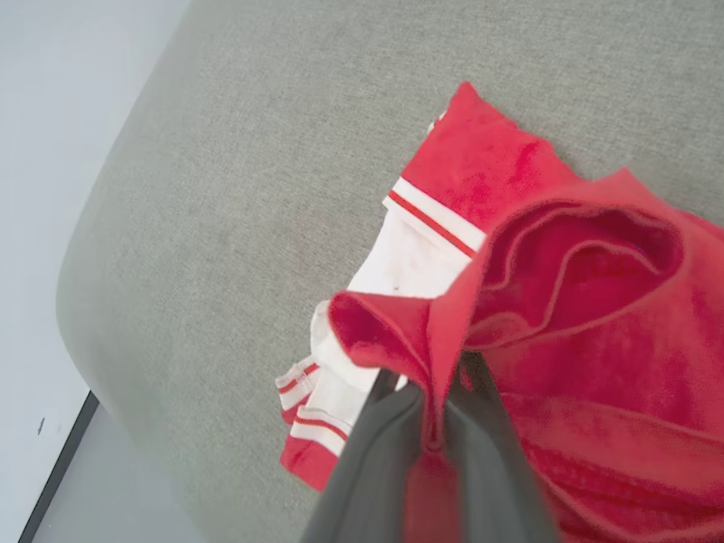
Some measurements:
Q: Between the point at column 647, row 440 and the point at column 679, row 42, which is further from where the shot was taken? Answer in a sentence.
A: Given the point at column 679, row 42 and the point at column 647, row 440, the farther one from the lens is the point at column 679, row 42.
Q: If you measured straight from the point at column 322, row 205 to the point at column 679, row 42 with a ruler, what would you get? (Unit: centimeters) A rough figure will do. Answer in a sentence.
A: The segment joining the point at column 322, row 205 and the point at column 679, row 42 has a length of 20 cm.
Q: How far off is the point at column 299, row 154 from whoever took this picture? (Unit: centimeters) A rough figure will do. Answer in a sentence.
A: The distance between the lens and the point at column 299, row 154 is 29 cm.
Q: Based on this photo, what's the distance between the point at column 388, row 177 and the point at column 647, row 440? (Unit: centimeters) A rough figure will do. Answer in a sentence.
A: Between the point at column 388, row 177 and the point at column 647, row 440, the distance is 17 cm.
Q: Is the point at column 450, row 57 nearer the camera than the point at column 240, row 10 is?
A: Yes.
